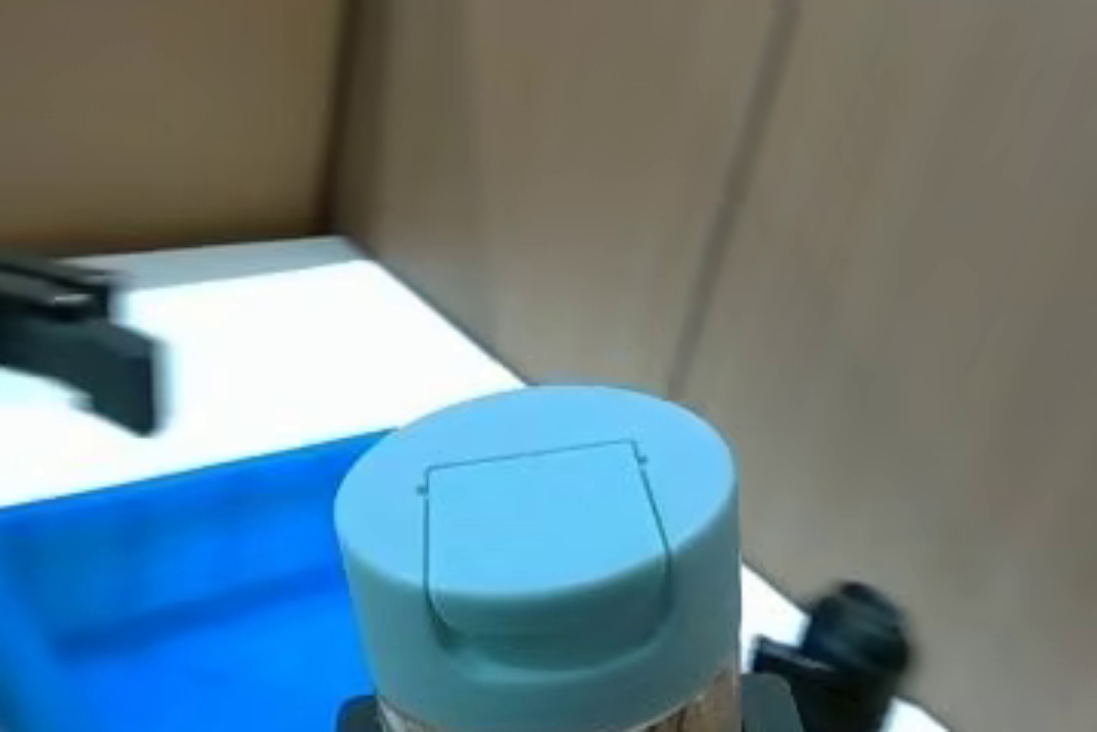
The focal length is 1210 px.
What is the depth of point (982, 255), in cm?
55.1
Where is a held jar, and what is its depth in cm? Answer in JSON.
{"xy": [546, 663], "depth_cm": 12.0}
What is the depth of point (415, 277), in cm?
90.4
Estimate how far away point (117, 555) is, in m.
0.52
